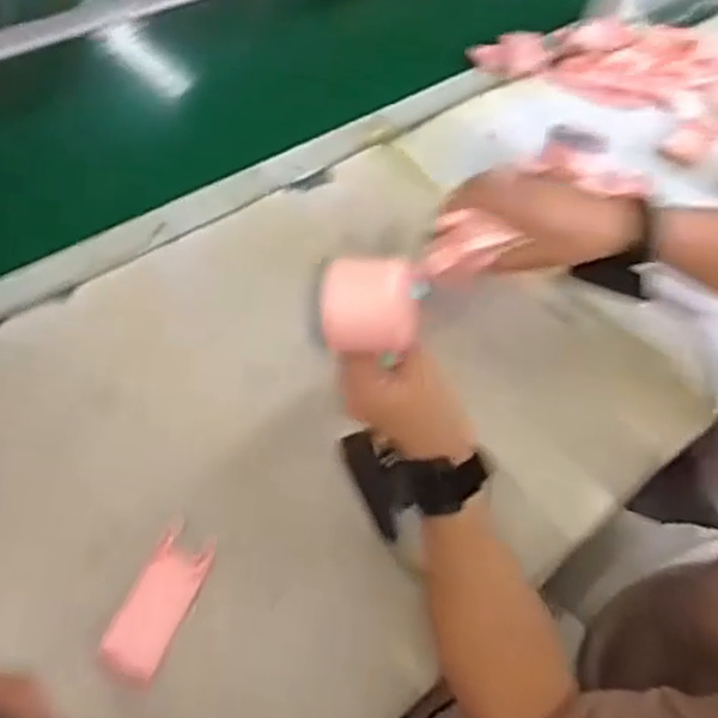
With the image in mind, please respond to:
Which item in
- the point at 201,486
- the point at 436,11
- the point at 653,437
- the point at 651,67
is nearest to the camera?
the point at 201,486

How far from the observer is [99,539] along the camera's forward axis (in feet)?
1.96

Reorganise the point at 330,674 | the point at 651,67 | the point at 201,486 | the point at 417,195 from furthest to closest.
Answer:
the point at 651,67
the point at 417,195
the point at 201,486
the point at 330,674

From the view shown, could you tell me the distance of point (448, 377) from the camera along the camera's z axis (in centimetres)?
67.4

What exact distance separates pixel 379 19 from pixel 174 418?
116.2 cm

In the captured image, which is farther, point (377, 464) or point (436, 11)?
point (436, 11)

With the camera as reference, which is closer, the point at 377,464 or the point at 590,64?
the point at 377,464

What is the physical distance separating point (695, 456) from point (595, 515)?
1.861 ft

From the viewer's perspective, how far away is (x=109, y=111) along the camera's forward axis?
47.05 inches

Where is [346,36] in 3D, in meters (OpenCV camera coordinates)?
(-0.023, -0.626, 1.474)

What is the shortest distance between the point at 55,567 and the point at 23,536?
0.03 meters

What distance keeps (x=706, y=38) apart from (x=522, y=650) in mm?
904

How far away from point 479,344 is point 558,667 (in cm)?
24.5

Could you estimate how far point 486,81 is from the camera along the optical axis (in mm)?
952

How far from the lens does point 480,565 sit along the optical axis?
0.56m

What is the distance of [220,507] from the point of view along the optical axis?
630mm

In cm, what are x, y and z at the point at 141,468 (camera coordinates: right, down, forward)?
(-17.4, 8.6, 62.3)

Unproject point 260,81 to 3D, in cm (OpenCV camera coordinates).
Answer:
(-18.1, -51.6, 139.9)

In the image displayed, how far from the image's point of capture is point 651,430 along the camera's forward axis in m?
0.72

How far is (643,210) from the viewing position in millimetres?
683

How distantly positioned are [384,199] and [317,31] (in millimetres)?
772

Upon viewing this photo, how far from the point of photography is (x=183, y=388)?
64.4 cm

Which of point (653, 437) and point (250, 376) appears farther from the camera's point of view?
point (653, 437)
